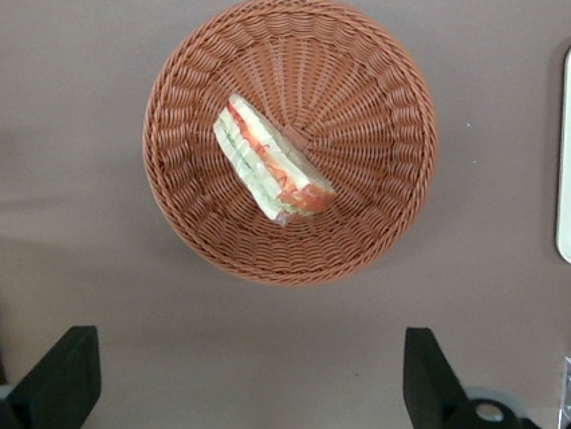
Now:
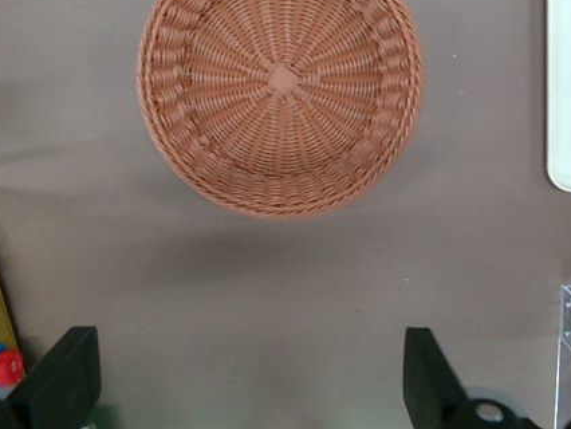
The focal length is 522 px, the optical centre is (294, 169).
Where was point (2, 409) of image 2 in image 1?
on the gripper
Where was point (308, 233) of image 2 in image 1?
[311, 296]
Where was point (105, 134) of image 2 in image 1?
[106, 187]
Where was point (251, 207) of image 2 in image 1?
[253, 273]
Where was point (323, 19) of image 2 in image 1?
[337, 83]
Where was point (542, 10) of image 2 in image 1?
[559, 83]
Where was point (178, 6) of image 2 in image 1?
[190, 66]
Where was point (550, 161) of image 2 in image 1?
[560, 234]
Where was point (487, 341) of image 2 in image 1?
hidden
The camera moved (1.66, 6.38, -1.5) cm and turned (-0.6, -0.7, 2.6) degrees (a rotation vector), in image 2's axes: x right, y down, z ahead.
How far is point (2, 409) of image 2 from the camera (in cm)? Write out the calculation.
In image 1: it moves with the camera, so can't triangulate
Estimated depth: about 10.6 cm
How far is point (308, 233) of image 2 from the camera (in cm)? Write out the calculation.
In image 1: (311, 296)
Lens distortion: small
With the camera's turn undone = (311, 296) rotated by (0.6, 0.7, -2.6) degrees = (323, 289)
Disparity in y = 289 - 233 = 56 px
Pixels from centre = 289 - 169 = 120 px
Depth = (focal length * move down - pixels from centre * move ahead) / disparity = (522 * 6.38 - 120 * (-1.5)) / 56 = (3330.36 - (-180)) / 56 = 3510.36 / 56 = 62.7 cm
